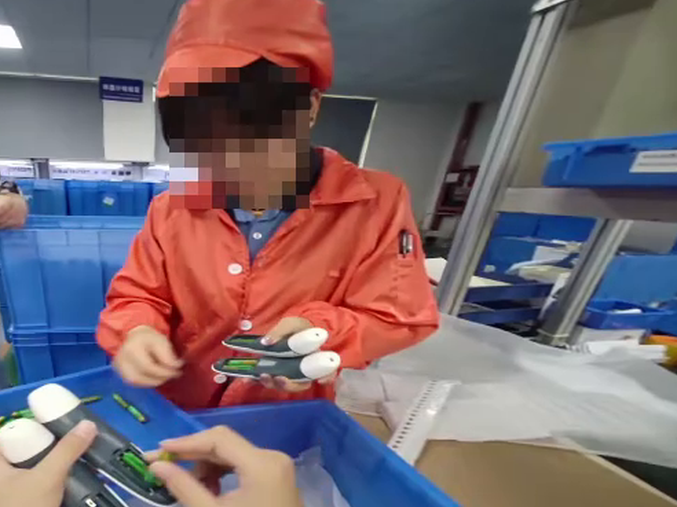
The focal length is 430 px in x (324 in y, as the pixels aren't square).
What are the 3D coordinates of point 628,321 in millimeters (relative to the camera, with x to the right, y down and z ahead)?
(704, 259, 1400)

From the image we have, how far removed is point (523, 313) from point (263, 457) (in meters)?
1.27

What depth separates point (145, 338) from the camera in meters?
0.44

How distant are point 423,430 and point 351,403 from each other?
0.480ft

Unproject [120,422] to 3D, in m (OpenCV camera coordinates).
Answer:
(-0.272, 0.289, 0.468)

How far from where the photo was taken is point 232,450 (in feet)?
0.83

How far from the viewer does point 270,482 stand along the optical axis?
0.815 ft

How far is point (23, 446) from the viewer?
9.02 inches

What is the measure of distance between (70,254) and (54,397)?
574 mm

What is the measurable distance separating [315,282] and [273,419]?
279mm

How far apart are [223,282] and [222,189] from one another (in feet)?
0.60

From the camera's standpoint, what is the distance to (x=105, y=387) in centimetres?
52.3

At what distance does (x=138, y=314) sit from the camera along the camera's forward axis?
0.54 metres

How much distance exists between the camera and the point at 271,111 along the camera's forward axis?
0.53m

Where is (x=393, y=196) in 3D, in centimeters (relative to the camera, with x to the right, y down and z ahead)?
(6.1, -9.3, 65.8)

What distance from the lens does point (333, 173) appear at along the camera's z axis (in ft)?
2.12

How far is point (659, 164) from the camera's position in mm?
707
